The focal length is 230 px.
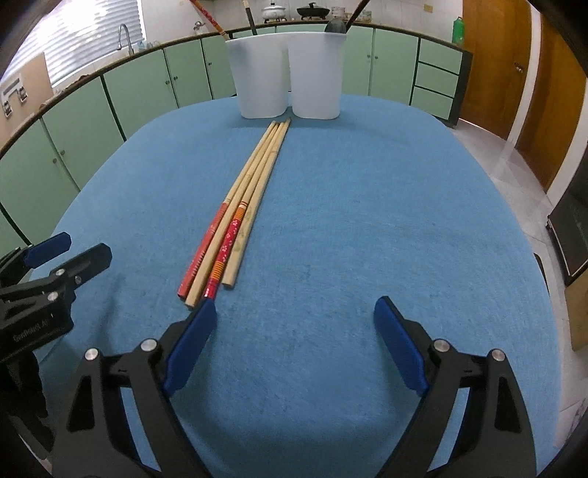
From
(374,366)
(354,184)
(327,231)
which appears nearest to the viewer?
(374,366)

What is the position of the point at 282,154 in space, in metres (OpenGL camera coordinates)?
(-0.012, 0.087, -0.214)

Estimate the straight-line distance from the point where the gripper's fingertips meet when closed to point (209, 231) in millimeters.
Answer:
78

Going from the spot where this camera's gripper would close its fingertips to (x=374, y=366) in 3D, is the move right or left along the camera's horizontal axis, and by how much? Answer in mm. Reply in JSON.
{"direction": "right", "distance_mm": 39}

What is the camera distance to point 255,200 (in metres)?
0.166

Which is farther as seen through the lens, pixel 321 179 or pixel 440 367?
pixel 321 179

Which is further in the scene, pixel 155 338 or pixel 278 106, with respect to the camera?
pixel 278 106

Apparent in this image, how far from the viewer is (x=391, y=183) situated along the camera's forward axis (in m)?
0.181

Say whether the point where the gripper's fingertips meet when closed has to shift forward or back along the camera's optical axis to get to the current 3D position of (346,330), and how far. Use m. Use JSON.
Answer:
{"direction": "back", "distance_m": 0.019}

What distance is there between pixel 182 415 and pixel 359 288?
0.125 metres

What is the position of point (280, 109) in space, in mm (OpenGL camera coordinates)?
(-21, 181, -273)

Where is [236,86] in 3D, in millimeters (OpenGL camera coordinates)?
(-80, 210, -246)

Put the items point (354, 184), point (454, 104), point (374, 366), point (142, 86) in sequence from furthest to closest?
1. point (454, 104)
2. point (142, 86)
3. point (354, 184)
4. point (374, 366)

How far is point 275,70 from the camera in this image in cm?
22.2

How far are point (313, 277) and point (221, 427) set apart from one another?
10.1 centimetres

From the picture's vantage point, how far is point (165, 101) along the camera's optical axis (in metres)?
1.136

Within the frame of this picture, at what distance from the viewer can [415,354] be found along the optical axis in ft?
0.214

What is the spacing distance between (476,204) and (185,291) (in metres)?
0.254

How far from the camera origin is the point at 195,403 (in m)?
0.086

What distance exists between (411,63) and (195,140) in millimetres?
1873

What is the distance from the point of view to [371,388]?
0.295ft

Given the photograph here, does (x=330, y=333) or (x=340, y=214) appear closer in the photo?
(x=330, y=333)

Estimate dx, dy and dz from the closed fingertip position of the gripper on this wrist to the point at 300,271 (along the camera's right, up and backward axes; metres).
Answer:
(0.002, 0.018, -0.004)

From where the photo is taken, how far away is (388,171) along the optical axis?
19.2 cm

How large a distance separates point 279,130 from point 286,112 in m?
0.072

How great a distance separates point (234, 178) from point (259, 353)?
0.150 metres

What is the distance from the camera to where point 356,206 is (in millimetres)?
165
